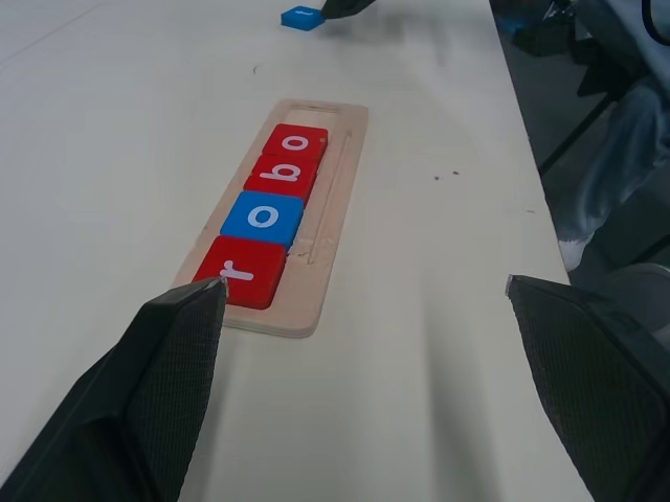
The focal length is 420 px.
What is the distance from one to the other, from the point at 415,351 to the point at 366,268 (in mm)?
50

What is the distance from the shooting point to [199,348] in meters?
0.085

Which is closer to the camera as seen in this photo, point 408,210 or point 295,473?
point 295,473

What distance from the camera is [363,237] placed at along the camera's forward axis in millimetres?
223

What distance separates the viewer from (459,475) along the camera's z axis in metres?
0.147

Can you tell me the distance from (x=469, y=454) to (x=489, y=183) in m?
0.167

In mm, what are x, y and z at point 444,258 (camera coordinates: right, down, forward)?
(56, 4, 216)

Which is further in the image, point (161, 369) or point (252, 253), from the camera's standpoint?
point (252, 253)

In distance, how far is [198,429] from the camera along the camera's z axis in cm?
8.4

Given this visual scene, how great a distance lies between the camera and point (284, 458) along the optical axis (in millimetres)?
150

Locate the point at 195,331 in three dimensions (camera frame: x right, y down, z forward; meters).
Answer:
(-0.028, 0.016, 0.083)

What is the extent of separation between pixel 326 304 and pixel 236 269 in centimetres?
4.5

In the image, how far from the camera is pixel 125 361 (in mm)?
64

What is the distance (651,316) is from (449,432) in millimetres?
265

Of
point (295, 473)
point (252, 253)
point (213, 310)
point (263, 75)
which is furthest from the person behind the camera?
point (263, 75)

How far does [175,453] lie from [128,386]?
0.020 metres

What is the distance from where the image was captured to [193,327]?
0.082 metres

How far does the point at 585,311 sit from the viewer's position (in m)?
0.076

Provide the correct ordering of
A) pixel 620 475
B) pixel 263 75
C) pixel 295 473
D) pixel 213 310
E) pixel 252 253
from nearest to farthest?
pixel 620 475
pixel 213 310
pixel 295 473
pixel 252 253
pixel 263 75

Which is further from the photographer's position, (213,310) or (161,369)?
(213,310)

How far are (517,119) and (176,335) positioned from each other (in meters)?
0.309

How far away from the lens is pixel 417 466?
14.9cm

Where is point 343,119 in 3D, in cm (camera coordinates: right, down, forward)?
(0.6, -9.4, 29.9)
